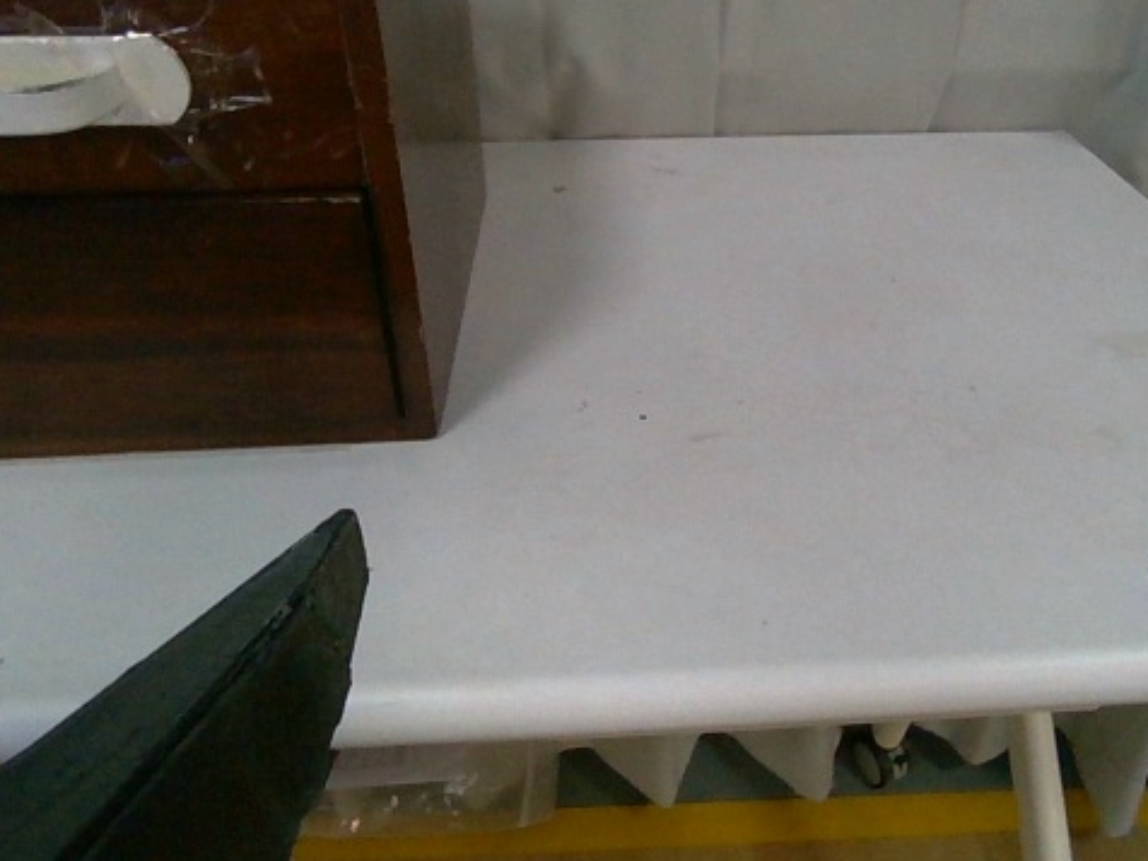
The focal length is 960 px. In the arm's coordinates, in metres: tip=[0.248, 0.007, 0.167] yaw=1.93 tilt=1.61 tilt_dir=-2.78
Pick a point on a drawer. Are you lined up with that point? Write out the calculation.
Drawer: at (63, 324)
Spot straight below the gripper: below the image
Error right in the image ≈ -0.236 m
Error up in the image ≈ 0.238 m
Image right, in the arm's axes = (cos(yaw), sin(yaw)) = (cos(1.93), sin(1.93)) = (-0.352, 0.936)
Image up, in the arm's axes = (-sin(yaw), cos(yaw)) = (-0.936, -0.352)
Move = error right · image right + error up · image up = -0.236 · (-0.352, 0.936) + 0.238 · (-0.936, -0.352) = (-0.140, -0.305) m
Goal = tip + move = (0.248, 0.007) + (-0.140, -0.305) = (0.108, -0.298) m
Length of the move = √((-0.140)² + (-0.305)²) = 0.336 m
Lined up (within 0.02 m)? 0.336 ≥ 0.02, so no
